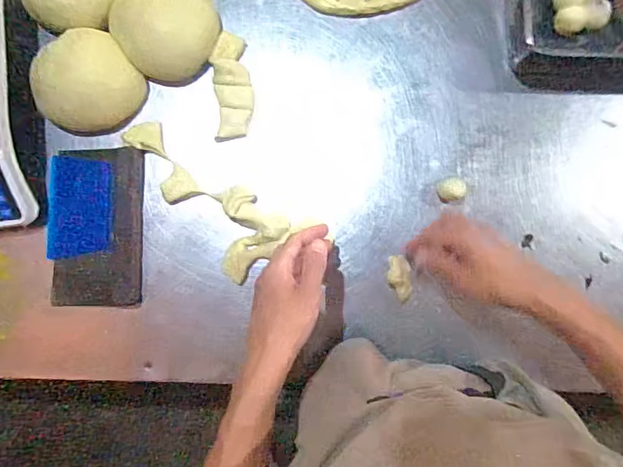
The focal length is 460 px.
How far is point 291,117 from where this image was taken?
0.60 m

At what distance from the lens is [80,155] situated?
0.58m

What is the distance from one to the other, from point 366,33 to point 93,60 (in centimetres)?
34.1

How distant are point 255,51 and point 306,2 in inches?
3.65

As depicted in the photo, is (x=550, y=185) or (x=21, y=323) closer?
(x=550, y=185)

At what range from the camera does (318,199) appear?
0.59 m

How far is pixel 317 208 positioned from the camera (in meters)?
0.58

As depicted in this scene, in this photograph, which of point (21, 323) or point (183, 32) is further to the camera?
point (21, 323)

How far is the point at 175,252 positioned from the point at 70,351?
329 mm

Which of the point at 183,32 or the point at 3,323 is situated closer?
the point at 183,32

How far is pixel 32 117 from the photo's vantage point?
54.9 centimetres

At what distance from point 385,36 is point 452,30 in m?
0.09

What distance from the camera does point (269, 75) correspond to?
59.1cm

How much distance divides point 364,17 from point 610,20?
0.30 meters

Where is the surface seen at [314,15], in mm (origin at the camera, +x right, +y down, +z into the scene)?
(5, -286, 584)

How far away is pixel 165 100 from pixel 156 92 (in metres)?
0.01

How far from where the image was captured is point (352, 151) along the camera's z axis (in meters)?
0.60

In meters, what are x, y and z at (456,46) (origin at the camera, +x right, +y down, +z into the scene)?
(0.188, -0.243, 0.576)

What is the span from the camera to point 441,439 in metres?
0.33

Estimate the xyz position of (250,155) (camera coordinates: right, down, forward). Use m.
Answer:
(-0.078, -0.101, 0.590)

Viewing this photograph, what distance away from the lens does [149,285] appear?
0.60 meters
